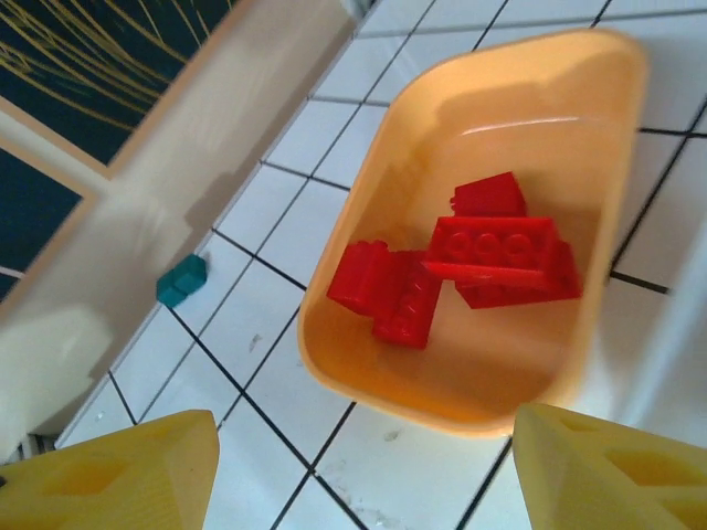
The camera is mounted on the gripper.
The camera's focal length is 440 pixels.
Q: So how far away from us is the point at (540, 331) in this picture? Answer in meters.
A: About 0.249 m.
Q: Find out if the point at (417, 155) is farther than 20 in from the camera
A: nope
